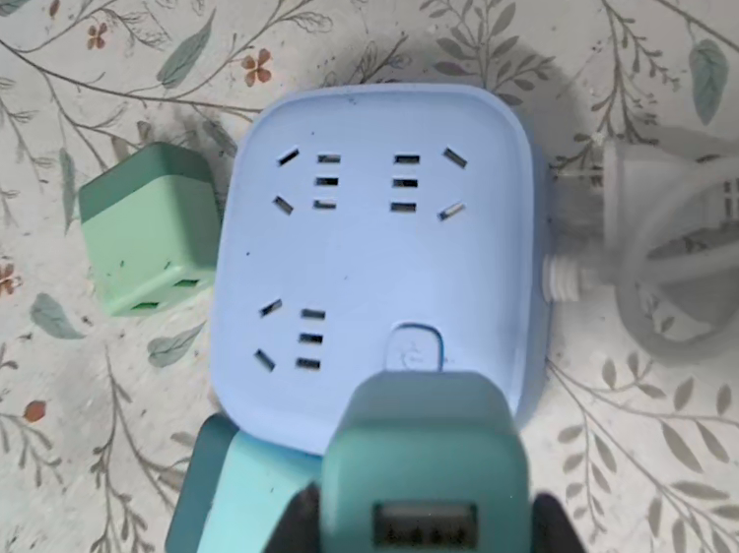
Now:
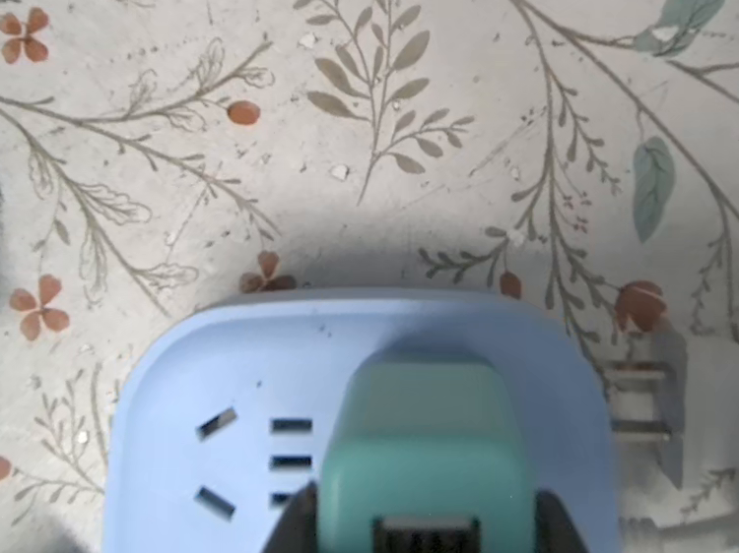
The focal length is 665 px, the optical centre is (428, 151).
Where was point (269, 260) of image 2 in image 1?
hidden
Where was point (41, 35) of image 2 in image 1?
[266, 65]
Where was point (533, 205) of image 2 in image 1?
[609, 111]
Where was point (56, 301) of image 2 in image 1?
hidden
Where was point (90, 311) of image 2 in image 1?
hidden
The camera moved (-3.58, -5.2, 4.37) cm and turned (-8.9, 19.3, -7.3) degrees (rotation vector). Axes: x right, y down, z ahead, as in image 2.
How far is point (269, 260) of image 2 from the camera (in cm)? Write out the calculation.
In image 1: hidden, so can't triangulate
Depth ≈ 15.8 cm
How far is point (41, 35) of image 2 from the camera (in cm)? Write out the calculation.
In image 1: (266, 65)
Lens distortion: small, but non-square pixels can throw off triangulation
Depth ≈ 16.4 cm
